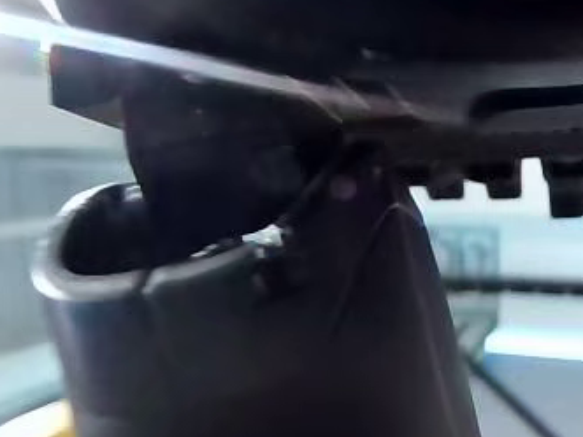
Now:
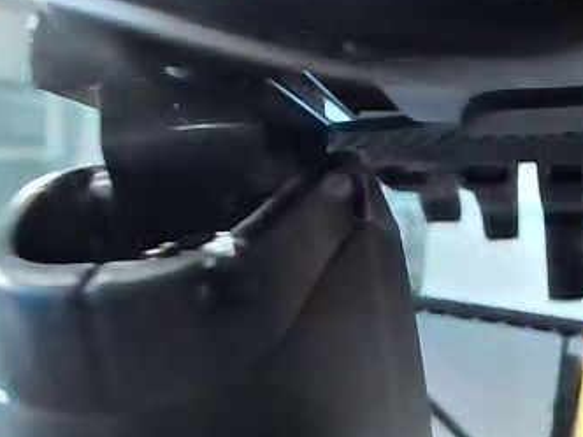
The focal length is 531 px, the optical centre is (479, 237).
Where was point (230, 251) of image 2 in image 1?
moved
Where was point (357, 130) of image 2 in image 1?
moved
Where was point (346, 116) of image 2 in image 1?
moved
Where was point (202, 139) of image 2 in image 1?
moved
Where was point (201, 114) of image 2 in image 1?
moved
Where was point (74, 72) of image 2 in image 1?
on the gripper
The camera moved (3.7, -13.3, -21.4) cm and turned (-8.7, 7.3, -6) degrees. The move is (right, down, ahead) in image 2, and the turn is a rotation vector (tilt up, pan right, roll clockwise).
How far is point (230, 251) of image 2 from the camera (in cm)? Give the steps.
Match in image 1: it moved, so can't triangulate
Depth by eye ≈ 5.4 cm
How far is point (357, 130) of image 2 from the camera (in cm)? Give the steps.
Match in image 1: it moved, so can't triangulate
Depth by eye ≈ 7.7 cm
